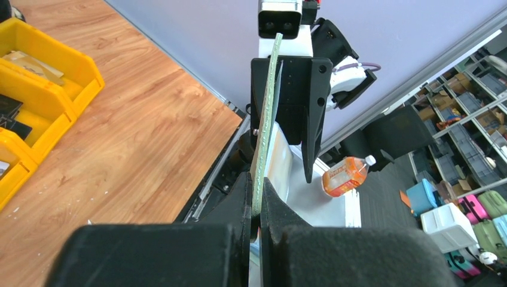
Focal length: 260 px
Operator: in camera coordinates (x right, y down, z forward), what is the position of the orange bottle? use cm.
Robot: (29.5, 10.9, 88.4)
